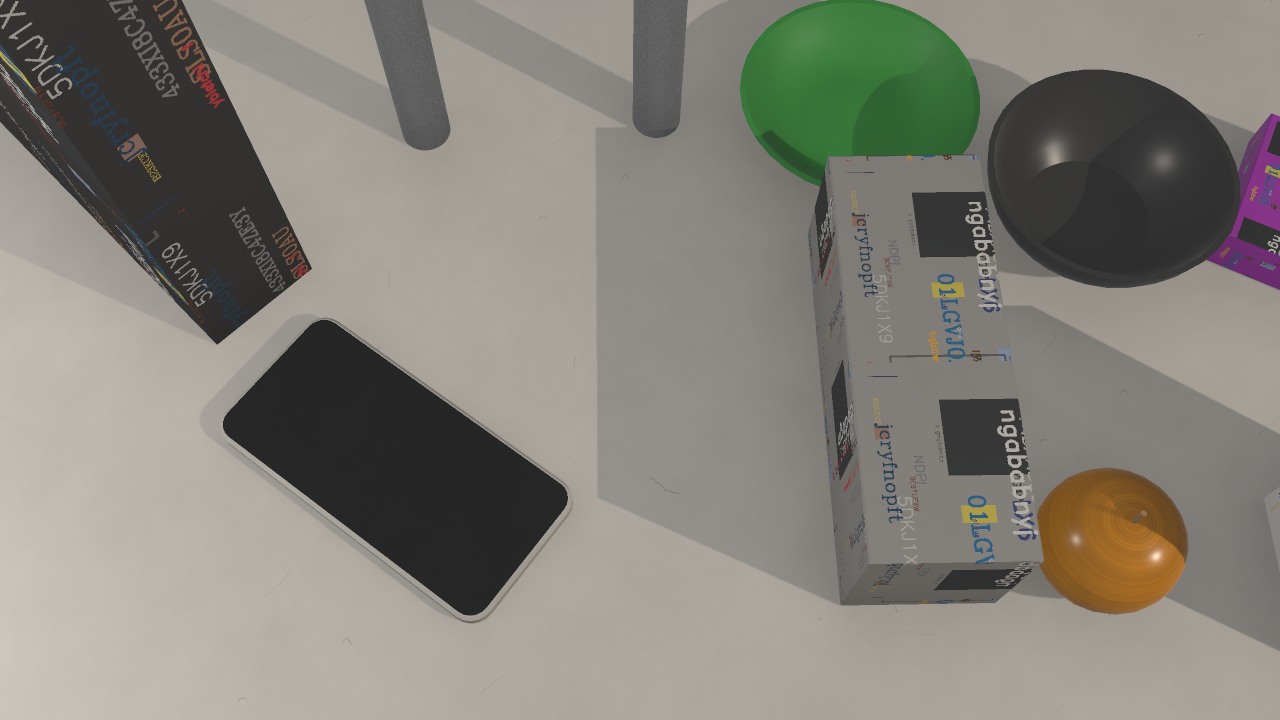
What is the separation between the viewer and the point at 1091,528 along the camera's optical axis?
50.2cm

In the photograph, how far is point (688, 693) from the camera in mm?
526

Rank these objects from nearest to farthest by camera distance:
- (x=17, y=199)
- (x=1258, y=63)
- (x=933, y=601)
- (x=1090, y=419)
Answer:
(x=933, y=601) → (x=1090, y=419) → (x=17, y=199) → (x=1258, y=63)

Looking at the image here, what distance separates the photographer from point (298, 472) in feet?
1.826

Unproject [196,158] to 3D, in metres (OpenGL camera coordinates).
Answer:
(-0.178, 0.081, -0.491)

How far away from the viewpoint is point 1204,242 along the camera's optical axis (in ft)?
1.914

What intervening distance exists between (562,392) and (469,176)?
0.432 ft

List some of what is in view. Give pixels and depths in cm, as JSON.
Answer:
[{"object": "phone", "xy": [398, 468], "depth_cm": 55.8}, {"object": "bowl", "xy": [1111, 179], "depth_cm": 63.1}]

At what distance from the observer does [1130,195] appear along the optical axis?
627mm

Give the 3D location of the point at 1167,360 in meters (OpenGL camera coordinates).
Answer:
(0.256, 0.000, -0.593)

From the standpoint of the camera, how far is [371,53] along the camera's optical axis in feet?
2.182

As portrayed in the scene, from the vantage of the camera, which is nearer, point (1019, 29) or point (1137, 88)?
point (1137, 88)

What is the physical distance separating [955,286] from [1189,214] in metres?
0.162

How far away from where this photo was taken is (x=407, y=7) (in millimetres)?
543

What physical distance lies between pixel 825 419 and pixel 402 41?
0.861 ft

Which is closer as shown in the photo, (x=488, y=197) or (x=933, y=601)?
(x=933, y=601)

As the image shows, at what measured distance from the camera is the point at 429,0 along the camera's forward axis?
26.80 inches

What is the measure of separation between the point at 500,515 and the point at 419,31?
0.225m
